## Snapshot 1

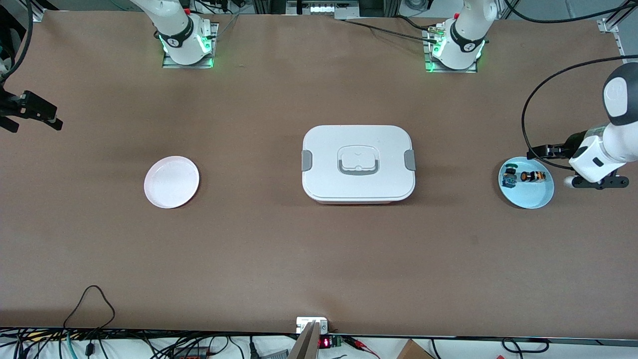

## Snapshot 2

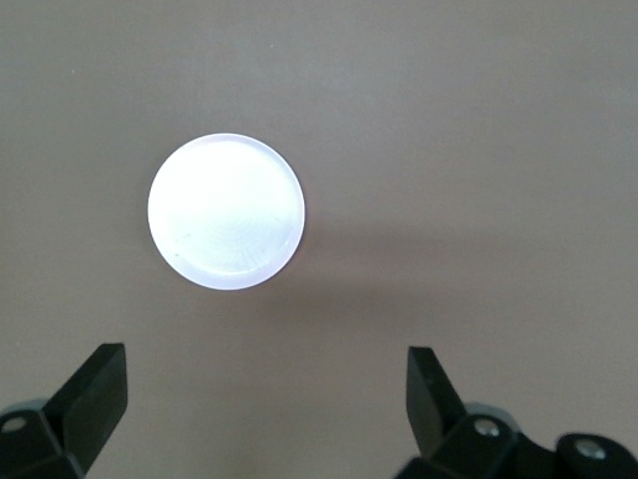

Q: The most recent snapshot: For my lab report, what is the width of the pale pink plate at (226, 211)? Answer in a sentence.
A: I'd put it at 187mm.
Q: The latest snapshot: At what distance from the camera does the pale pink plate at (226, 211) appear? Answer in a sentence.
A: I'd estimate 570mm.
